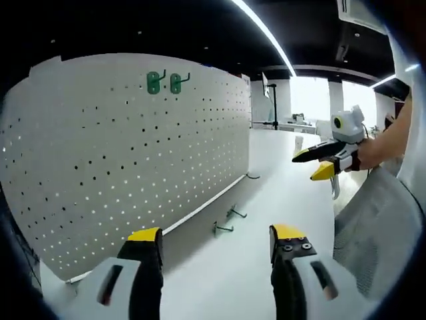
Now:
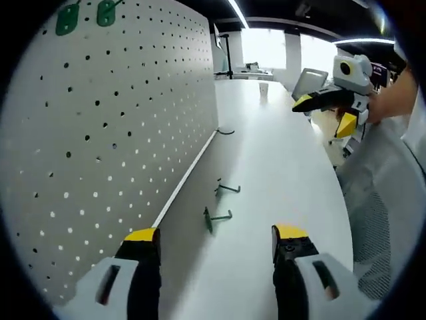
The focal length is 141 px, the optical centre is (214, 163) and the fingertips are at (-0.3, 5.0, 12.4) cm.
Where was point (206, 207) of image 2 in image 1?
[216, 221]
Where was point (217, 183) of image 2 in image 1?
[231, 207]
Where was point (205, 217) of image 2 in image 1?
[213, 226]
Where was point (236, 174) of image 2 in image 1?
[249, 206]
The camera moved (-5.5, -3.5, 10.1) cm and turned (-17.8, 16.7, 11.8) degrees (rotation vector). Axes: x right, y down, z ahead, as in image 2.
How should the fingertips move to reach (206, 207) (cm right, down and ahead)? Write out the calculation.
Match in image 1: (216, 221)
Lens distortion: small
With the camera's turn undone = (216, 221) rotated by (17.8, -16.7, -11.8) degrees = (182, 178)
Shift in y = 178 − 207 = -29 px
Pixels from centre = 178 − 163 = 15 px
Depth = (focal length × move down − pixels from centre × move ahead) ÷ shift = (141 × (-3.5) − 15 × 10.1) ÷ (-29) = (-493.5 − 151.5) ÷ (-29) = -645 ÷ (-29) = 22.2 cm
Right of the camera ≈ -1.4 cm
Down from the camera ≈ 7.2 cm
Offset = (right, down, depth) − fingertips = (-1.4, 7.2, 22.2) − (-0.3, 5.0, 12.4) = (-1.1, 2.2, 9.8) cm
If I closed now, would that point be between the fingertips? no
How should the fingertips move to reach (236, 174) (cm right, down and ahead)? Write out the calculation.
Match in image 1: (249, 206)
Lens distortion: too large to triangulate
Depth by eye ≈ 29.4 cm
Right of the camera = (x − centre x) × depth ÷ focal length = (236 − 214) × 29.4 ÷ 141 = 4.6 cm
Down from the camera = (y − centre y) × depth ÷ focal length = (174 − 163) × 29.4 ÷ 141 = 2.3 cm
Offset = (right, down, depth) − fingertips = (4.6, 2.3, 29.4) − (-0.3, 5.0, 12.4) = (4.9, -2.7, 17.0) cm
If I closed now, would that point be between the fingertips? no
